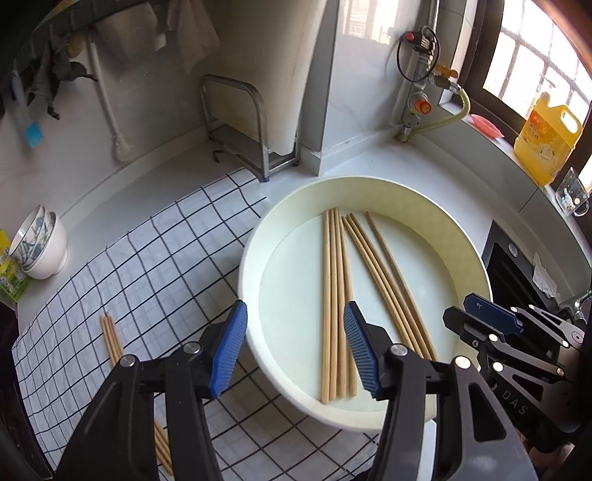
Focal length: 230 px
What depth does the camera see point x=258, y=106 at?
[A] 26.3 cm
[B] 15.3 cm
[A] 26.3 cm
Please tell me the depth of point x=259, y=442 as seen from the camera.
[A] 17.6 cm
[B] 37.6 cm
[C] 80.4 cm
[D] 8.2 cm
[A] 17.6 cm
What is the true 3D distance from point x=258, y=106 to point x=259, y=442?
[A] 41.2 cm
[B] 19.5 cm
[A] 41.2 cm
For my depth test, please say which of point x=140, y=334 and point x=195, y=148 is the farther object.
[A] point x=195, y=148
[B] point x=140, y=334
[A] point x=195, y=148
